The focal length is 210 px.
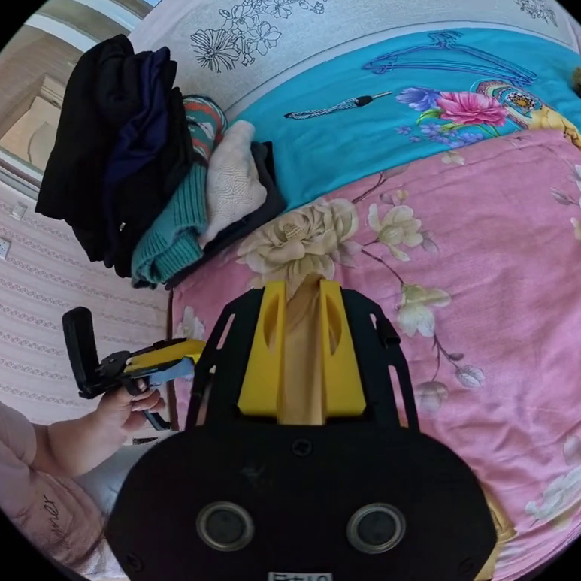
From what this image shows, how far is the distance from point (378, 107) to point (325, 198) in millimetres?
262

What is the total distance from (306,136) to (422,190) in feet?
0.97

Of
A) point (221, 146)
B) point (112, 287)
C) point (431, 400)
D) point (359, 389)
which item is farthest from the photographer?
point (112, 287)

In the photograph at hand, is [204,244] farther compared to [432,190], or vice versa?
[204,244]

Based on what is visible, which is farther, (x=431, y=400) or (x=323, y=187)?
(x=323, y=187)

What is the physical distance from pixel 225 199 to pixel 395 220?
9.68 inches

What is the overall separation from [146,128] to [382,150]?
351 mm

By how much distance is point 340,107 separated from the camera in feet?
1.20

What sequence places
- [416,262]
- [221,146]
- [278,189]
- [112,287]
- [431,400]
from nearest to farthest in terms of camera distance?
1. [431,400]
2. [416,262]
3. [221,146]
4. [278,189]
5. [112,287]

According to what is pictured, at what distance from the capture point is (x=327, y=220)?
30.1 cm

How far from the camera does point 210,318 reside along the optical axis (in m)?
0.36

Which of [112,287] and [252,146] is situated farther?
[112,287]

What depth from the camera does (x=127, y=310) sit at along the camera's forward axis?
1312mm

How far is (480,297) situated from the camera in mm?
164

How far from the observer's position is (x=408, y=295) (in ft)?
0.70

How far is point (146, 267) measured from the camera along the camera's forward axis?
0.31 metres

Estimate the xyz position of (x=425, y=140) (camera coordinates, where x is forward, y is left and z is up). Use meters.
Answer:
(0.248, -0.220, 0.247)

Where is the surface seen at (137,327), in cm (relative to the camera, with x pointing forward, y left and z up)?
(135.5, 115.7, -28.6)

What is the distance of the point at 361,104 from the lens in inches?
13.27

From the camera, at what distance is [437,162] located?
0.23 meters

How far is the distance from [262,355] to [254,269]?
272 mm

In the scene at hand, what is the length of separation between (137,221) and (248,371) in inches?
12.82

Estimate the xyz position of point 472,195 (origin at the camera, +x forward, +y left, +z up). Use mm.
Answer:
(188, -230, 119)
